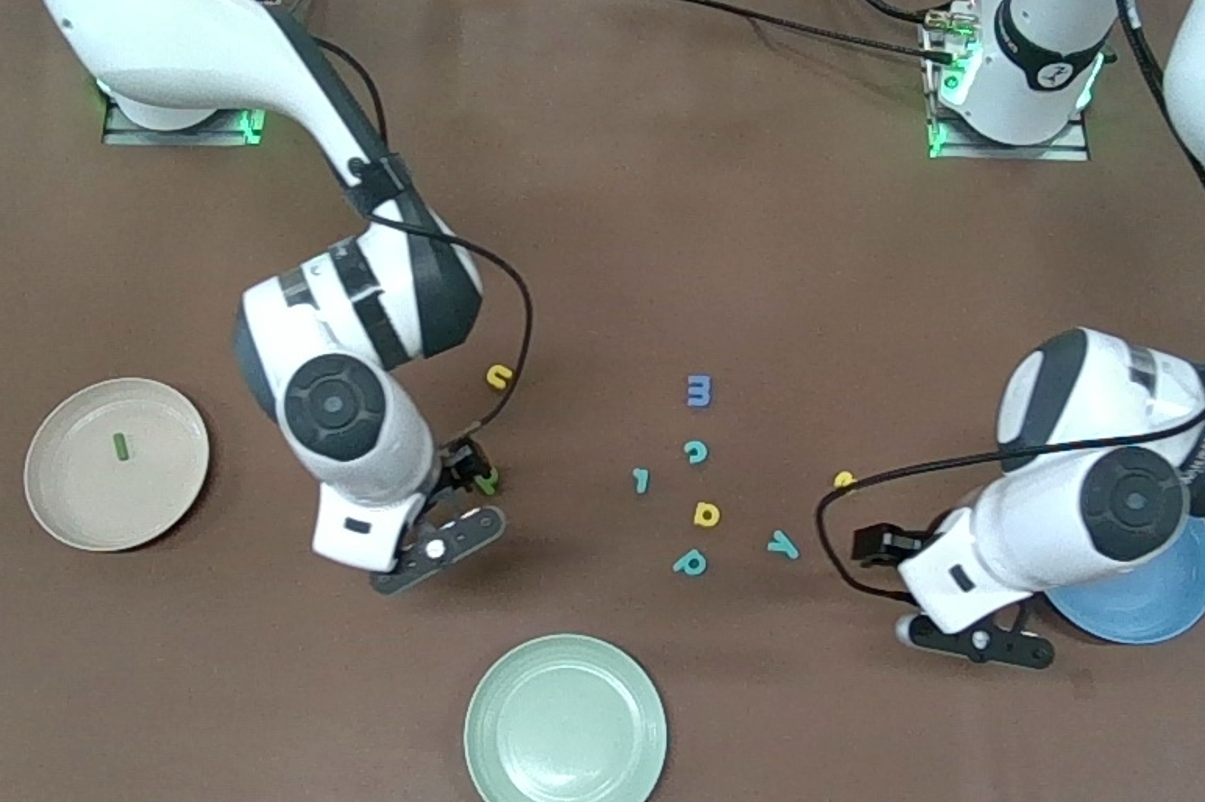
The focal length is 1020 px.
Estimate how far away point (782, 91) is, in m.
1.286
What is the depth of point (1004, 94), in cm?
120.7
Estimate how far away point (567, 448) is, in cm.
113.7
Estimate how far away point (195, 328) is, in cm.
118.6
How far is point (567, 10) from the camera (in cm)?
132.1
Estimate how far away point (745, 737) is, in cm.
103.3
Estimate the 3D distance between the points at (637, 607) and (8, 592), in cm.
66.8
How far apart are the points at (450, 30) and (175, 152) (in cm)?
37.9
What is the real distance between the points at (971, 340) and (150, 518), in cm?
93.8
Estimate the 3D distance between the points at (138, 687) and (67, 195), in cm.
61.7
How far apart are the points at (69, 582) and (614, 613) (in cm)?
58.1
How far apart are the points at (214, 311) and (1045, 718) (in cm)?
101.4
